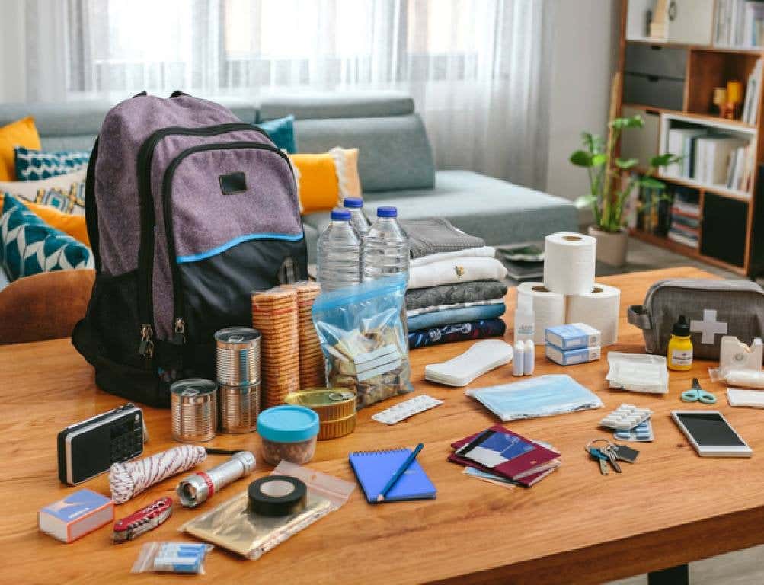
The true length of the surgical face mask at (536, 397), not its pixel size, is 0.6 feet.
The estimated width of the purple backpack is 1.0 feet.
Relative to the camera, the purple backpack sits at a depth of 6.7 feet.
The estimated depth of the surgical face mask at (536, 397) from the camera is 7.0 feet.
